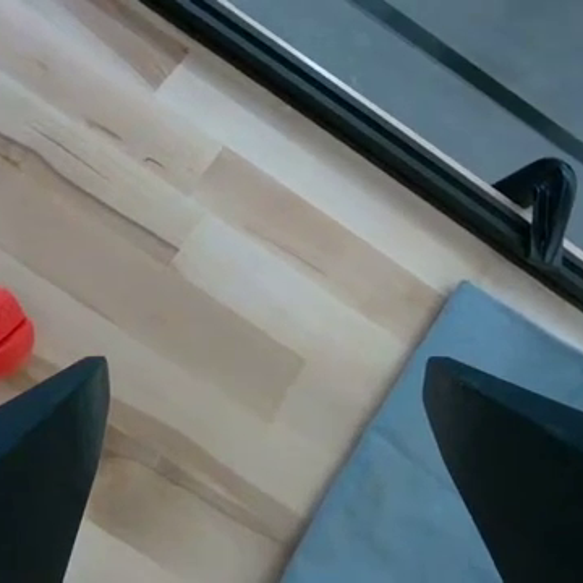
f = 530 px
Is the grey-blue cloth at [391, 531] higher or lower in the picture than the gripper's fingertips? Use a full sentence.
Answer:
In the picture, the grey-blue cloth at [391, 531] appears lower than the gripper's fingertips.
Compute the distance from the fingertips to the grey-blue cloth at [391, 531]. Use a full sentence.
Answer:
Distance from the claw tips to the grey-blue cloth is estimated at 22.3 centimetres.
